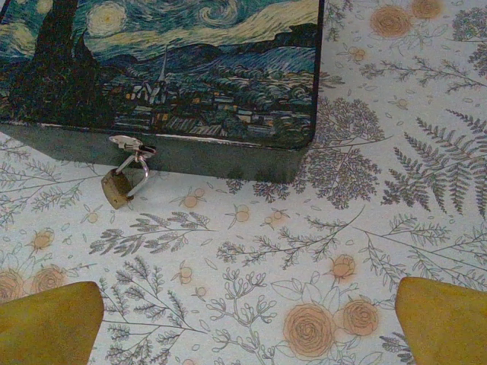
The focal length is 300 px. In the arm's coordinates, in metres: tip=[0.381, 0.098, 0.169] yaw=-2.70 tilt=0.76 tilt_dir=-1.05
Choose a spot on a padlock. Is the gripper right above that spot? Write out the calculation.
Padlock: pixel (116, 188)
Where the gripper would land: (262, 285)
Error right in the picture ≈ -0.116 m
Error up in the picture ≈ 0.077 m
Picture right, in the arm's axes = (cos(yaw), sin(yaw)) = (cos(-2.70), sin(-2.70)) = (-0.904, -0.427)
Picture up, in the arm's axes = (-sin(yaw), cos(yaw)) = (0.427, -0.904)
Move = error right · picture right + error up · picture up = -0.116 · (-0.904, -0.427) + 0.077 · (0.427, -0.904) = (0.138, -0.020) m
Target = tip + move = (0.381, 0.098) + (0.138, -0.020) = (0.519, 0.078) m
Length of the move = √(0.138² + (-0.020)²) = 0.139 m
Lined up (within 0.02 m)? 0.139 ≥ 0.02, so no
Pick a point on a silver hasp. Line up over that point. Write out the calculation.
Silver hasp: pixel (127, 142)
Where the gripper would land: (262, 285)
Error right in the picture ≈ -0.085 m
Error up in the picture ≈ 0.093 m
Picture right, in the arm's axes = (cos(yaw), sin(yaw)) = (cos(-2.70), sin(-2.70)) = (-0.904, -0.427)
Picture up, in the arm's axes = (-sin(yaw), cos(yaw)) = (0.427, -0.904)
Move = error right · picture right + error up · picture up = -0.085 · (-0.904, -0.427) + 0.093 · (0.427, -0.904) = (0.117, -0.048) m
Target = tip + move = (0.381, 0.098) + (0.117, -0.048) = (0.498, 0.050) m
Length of the move = √(0.117² + (-0.048)²) = 0.126 m
Already lined up (within 0.02 m)? 0.126 ≥ 0.02, so no
